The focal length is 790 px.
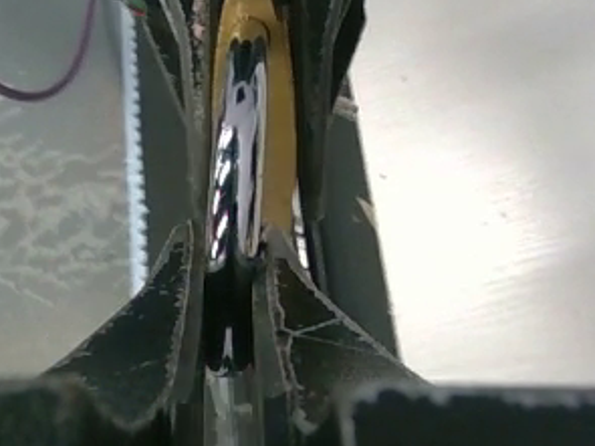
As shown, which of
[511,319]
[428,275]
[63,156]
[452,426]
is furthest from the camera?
[63,156]

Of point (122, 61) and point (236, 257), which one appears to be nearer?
point (236, 257)

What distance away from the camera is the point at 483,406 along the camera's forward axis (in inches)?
1.42

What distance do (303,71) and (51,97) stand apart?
47.0cm

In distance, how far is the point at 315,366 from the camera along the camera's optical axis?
8.3 cm

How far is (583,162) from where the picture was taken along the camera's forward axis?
0.400 metres

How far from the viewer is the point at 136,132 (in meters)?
0.547

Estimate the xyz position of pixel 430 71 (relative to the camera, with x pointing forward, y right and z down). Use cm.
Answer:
(45.2, 7.6, -8.7)

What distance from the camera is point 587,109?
1.326 feet

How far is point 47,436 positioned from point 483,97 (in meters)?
0.422

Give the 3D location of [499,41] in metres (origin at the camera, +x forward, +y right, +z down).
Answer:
(0.435, 0.111, -0.101)

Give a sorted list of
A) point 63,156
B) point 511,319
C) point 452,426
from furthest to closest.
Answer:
point 63,156, point 511,319, point 452,426

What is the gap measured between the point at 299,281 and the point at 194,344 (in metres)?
0.025

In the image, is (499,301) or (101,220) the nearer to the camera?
(499,301)

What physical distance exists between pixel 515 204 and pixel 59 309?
313 millimetres

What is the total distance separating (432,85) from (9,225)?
1.104ft

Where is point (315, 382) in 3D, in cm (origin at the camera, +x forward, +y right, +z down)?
(7.8, 0.2, 1.5)

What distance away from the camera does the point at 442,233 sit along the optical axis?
0.427 m

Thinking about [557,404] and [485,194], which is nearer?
[557,404]

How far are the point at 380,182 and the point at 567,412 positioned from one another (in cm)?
41.9

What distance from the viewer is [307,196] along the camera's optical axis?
18.5 centimetres

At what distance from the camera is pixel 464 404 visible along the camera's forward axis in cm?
3.6

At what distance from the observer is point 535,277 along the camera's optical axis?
1.311 feet
